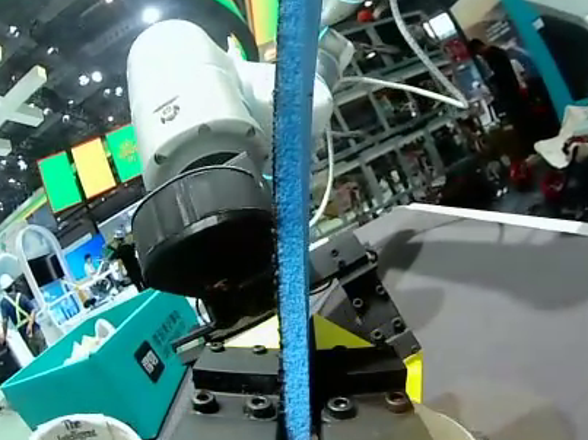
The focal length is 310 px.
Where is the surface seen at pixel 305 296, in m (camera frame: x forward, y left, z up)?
(0.068, -0.002, -0.017)

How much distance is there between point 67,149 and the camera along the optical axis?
17.151 feet

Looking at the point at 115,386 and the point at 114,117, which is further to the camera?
the point at 114,117

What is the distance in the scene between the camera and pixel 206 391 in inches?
2.81

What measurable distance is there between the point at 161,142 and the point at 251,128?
62 millimetres

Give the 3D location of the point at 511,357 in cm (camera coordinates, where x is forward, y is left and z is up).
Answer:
(20.0, -18.5, -12.4)

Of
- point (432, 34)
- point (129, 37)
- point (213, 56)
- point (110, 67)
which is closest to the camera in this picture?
point (213, 56)

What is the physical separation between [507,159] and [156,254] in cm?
353.6

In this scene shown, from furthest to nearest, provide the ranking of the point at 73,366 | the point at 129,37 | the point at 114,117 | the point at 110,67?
the point at 114,117
the point at 110,67
the point at 129,37
the point at 73,366

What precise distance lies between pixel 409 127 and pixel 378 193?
1.919 feet

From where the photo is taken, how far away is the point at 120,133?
5.72 m

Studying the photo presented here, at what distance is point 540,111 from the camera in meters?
2.31

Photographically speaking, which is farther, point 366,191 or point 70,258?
point 70,258

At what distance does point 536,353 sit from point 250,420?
0.829 ft

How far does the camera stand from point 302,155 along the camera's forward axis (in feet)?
0.20

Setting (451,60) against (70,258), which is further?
(70,258)

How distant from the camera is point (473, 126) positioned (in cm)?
240.0

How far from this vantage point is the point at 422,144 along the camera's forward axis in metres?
2.32

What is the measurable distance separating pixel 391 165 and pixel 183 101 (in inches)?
92.85

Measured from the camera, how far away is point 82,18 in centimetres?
310.6

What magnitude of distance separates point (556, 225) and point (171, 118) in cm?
49.3

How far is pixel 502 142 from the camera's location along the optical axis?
2718mm

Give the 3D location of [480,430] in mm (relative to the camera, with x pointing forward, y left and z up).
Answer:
(154, -131, -156)
